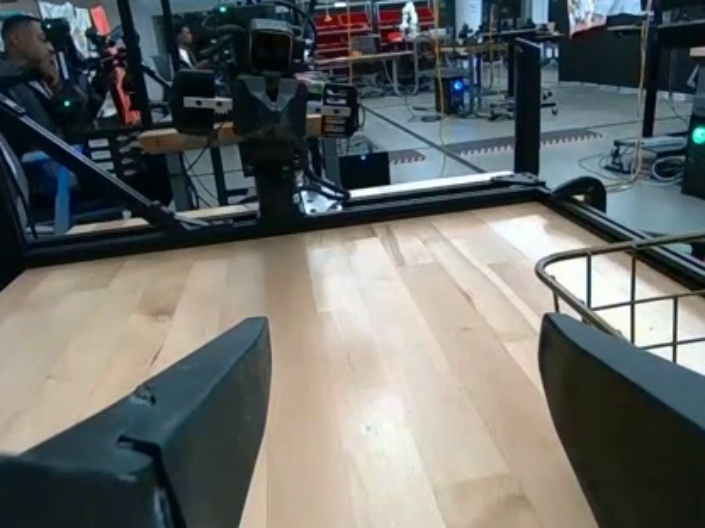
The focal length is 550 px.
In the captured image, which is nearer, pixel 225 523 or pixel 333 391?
pixel 225 523

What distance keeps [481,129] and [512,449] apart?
4270 mm

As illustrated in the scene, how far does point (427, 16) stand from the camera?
454.6 centimetres

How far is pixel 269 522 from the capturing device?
30.2 cm

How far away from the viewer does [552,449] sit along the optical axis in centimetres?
33.4

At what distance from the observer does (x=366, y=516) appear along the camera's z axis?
0.979 ft

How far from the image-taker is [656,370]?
7.9 cm

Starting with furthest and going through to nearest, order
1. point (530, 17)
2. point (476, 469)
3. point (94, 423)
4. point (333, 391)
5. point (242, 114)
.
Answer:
point (530, 17), point (242, 114), point (333, 391), point (476, 469), point (94, 423)

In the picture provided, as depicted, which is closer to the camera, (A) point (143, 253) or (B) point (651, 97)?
(A) point (143, 253)

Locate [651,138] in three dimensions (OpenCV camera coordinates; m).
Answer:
(2.263, -0.952, 4.168)

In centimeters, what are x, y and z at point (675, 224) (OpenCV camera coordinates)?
(182.9, -22.2, 313.0)

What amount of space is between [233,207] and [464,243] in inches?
15.40

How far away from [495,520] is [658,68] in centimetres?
419.7

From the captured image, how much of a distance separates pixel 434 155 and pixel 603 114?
82.34 inches

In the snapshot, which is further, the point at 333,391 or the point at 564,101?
the point at 564,101

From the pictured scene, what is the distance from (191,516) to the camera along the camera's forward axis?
0.071 m

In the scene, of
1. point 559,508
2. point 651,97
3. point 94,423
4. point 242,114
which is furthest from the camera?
point 651,97

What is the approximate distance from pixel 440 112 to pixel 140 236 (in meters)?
4.083

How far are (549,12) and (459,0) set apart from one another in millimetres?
728

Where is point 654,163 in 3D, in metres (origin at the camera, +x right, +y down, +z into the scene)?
(2.183, -0.724, 3.979)

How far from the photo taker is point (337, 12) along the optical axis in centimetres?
440.3

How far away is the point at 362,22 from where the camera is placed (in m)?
4.460

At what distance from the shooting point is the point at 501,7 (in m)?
4.487
